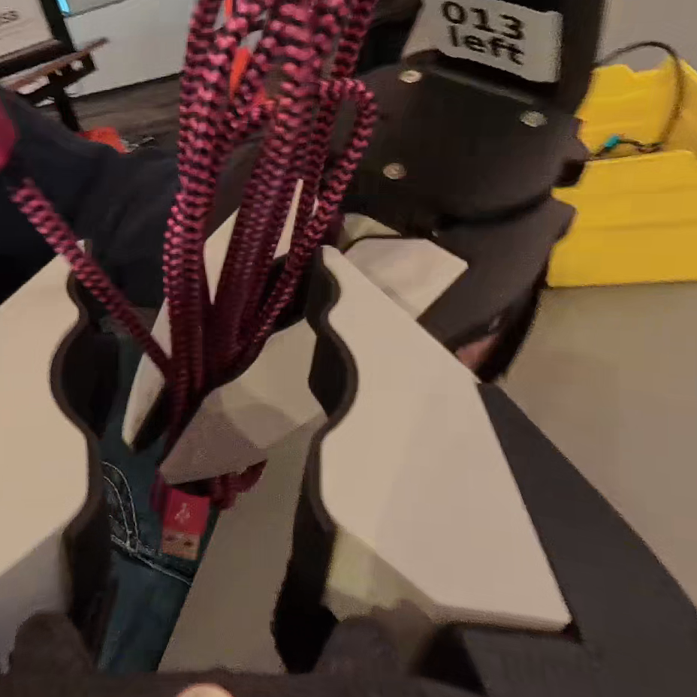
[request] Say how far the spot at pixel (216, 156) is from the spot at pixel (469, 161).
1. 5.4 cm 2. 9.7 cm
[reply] 2.
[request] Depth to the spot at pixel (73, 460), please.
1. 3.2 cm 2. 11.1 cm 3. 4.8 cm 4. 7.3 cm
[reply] 4.
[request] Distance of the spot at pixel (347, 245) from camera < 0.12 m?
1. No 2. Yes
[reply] 1.
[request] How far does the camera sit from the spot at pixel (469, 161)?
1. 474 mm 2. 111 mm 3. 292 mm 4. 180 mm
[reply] 4.
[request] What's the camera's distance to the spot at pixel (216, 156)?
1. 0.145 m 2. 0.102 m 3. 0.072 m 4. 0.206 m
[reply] 2.
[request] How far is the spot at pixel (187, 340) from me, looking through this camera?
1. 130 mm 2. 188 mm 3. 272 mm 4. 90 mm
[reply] 1.
